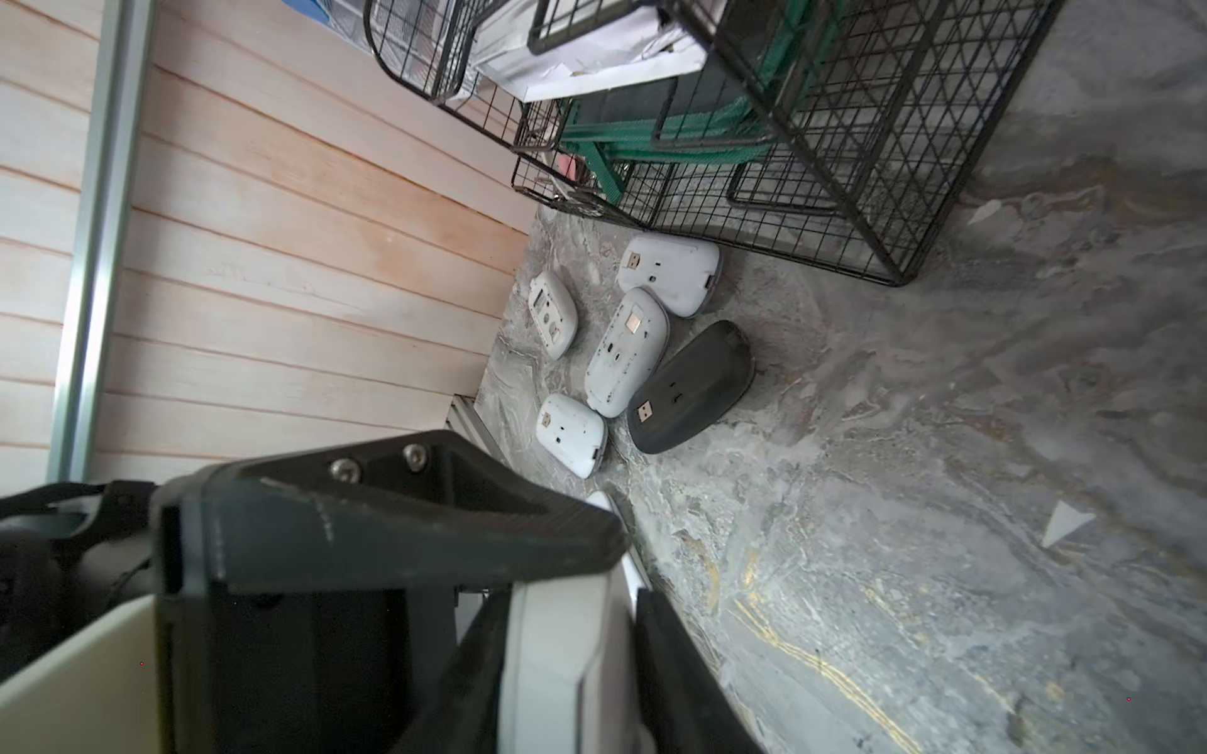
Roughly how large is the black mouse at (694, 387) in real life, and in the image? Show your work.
True size ≈ 11.3 cm
Opposite edges: (632, 439), (748, 343)
Apparent size = √((748 − 632)² + (439 − 343)²) = 151 px
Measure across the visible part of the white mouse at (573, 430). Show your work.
True size ≈ 6.0 cm
Opposite edges: (554, 457), (589, 408)
Apparent size = √((589 − 554)² + (457 − 408)²) = 60 px
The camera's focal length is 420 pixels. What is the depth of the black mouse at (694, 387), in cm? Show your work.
Depth = focal length × true size ÷ apparent size = 420 × 11.3 ÷ 151 = 31.4 cm
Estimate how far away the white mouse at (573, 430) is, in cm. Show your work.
Depth = focal length × true size ÷ apparent size = 420 × 6.0 ÷ 60 = 42.0 cm
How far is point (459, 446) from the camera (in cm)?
11.9
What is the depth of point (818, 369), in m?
0.251
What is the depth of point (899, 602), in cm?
20.2
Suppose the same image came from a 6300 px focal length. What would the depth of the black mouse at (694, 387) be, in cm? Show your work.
Depth = focal length × true size ÷ apparent size = 6300 × 11.3 ÷ 151 = 471.5 cm
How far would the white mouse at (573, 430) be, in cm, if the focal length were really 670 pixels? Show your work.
Depth = focal length × true size ÷ apparent size = 670 × 6.0 ÷ 60 = 67.0 cm
